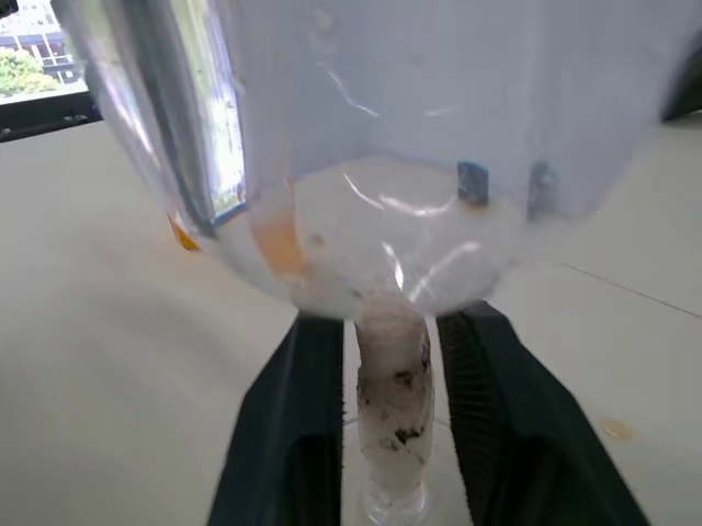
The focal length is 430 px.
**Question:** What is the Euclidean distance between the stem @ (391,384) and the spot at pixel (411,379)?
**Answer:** The stem @ (391,384) and the spot at pixel (411,379) are 4 millimetres apart.

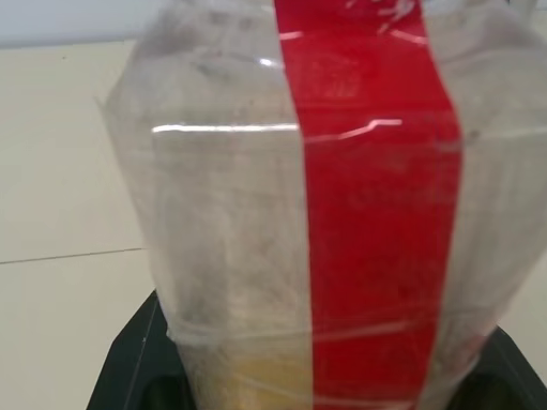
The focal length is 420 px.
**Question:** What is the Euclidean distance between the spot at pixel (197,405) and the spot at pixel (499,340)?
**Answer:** The spot at pixel (197,405) and the spot at pixel (499,340) are 51 millimetres apart.

